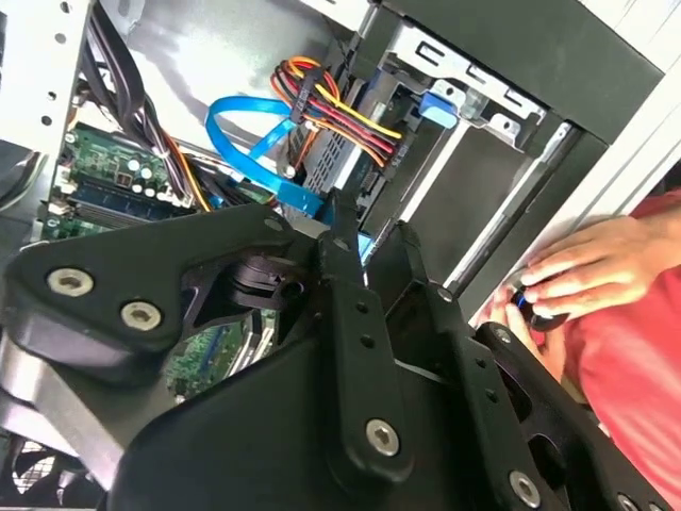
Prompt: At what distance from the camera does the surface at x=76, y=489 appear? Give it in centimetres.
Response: about 32 centimetres

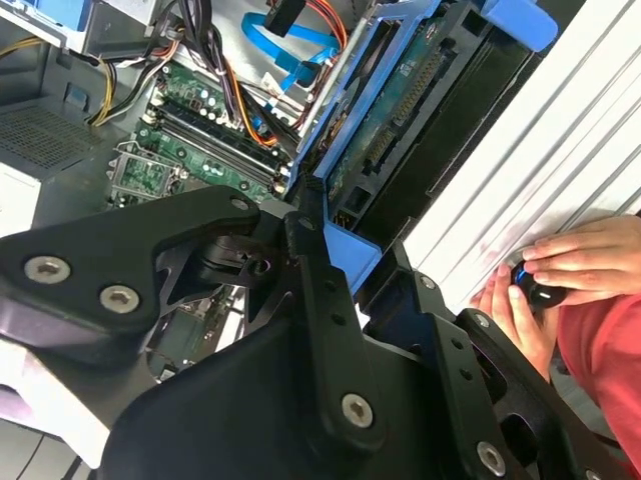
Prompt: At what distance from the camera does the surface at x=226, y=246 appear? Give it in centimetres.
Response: about 10 centimetres

